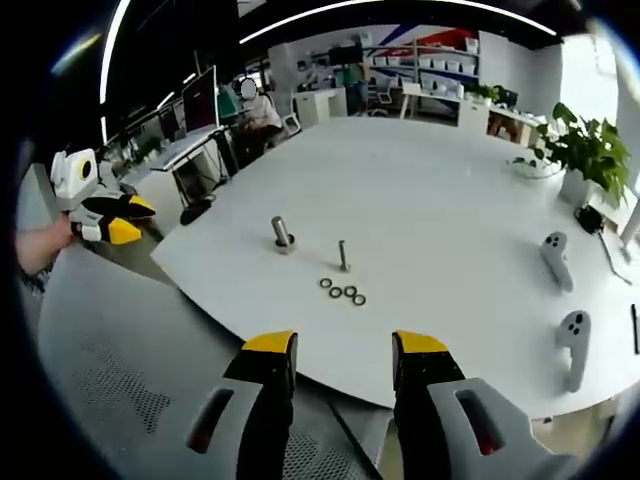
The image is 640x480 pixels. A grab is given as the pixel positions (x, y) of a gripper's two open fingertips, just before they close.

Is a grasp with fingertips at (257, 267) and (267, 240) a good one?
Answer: No

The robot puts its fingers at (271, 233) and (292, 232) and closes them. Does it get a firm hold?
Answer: Yes

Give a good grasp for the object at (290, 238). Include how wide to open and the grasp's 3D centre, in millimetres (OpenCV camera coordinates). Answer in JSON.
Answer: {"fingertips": [[270, 233], [293, 233]], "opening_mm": 43, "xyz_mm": [-91, -13, 352]}

